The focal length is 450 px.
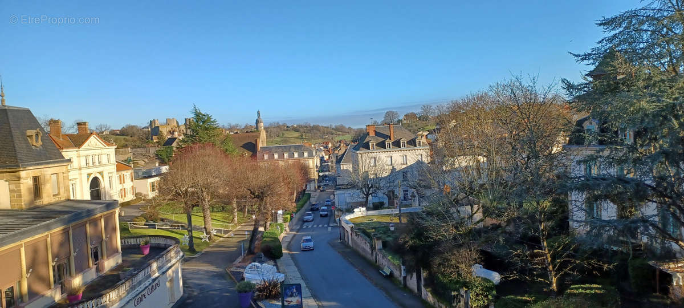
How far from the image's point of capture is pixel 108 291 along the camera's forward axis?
43.8 ft

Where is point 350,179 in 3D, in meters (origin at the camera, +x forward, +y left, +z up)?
(53.53, -0.98, -3.07)

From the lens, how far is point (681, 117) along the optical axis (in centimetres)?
976

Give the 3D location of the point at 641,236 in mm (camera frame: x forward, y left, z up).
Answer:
(14742, -9774, -2706)

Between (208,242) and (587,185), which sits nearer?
(587,185)

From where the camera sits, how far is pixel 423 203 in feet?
102

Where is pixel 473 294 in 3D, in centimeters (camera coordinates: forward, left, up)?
(1711, -500, -532)

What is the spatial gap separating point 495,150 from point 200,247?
20805mm

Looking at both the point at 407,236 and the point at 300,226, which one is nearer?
the point at 407,236

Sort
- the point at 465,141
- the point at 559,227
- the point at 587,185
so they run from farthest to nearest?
1. the point at 465,141
2. the point at 559,227
3. the point at 587,185

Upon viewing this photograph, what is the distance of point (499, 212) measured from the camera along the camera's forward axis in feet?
66.4

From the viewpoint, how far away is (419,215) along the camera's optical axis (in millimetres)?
25984

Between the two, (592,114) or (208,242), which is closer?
(592,114)

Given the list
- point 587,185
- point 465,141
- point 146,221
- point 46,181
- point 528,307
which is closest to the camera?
point 587,185

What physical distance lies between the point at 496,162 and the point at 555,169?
5224 mm

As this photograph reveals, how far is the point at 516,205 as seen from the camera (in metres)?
18.1

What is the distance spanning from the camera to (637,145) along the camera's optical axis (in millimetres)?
11258

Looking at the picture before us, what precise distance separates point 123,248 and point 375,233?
15445 millimetres

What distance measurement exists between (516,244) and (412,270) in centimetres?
538

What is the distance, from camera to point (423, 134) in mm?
57594

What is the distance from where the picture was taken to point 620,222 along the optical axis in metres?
10.8

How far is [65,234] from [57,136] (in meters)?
27.8

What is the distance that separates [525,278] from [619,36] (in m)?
9.64
